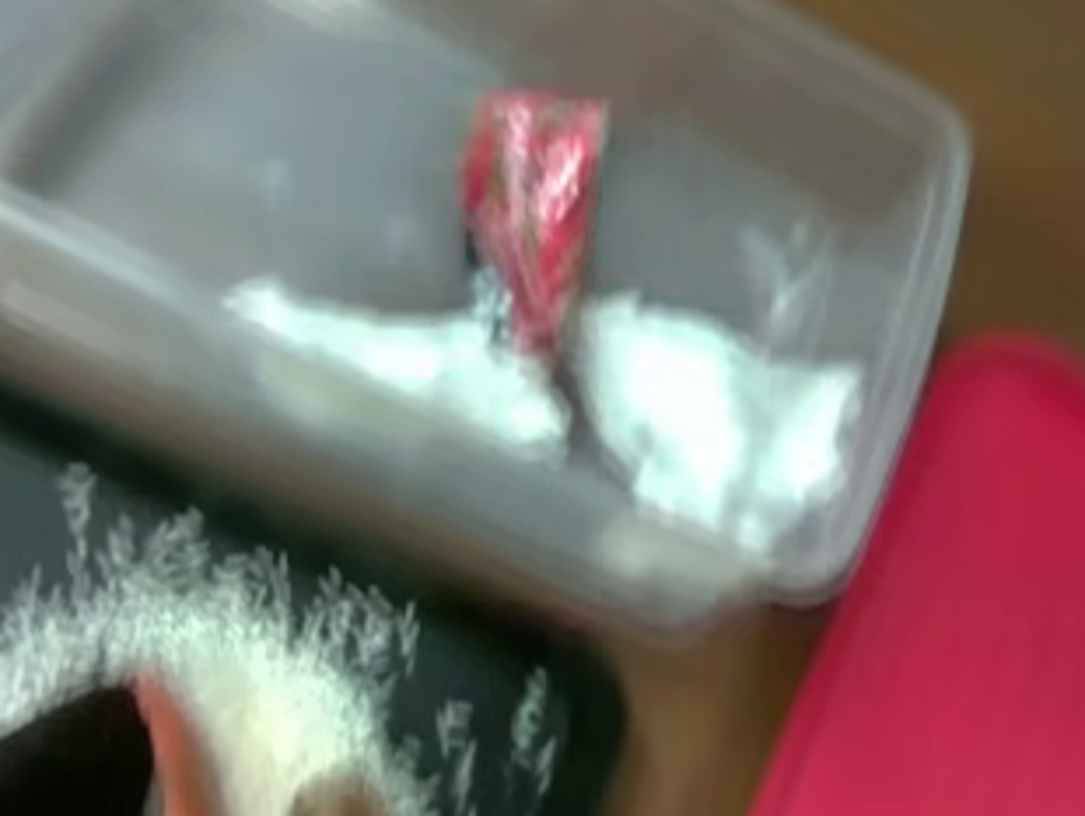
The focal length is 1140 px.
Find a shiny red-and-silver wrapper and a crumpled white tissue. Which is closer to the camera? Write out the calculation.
Shiny red-and-silver wrapper: pixel (530, 197), depth ≈ 42.9 cm
Crumpled white tissue: pixel (698, 408), depth ≈ 38.3 cm
Comparison: 38.3 < 42.9
Answer: crumpled white tissue
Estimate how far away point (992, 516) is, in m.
0.46
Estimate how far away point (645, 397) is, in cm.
38.9
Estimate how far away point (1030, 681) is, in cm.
43.6
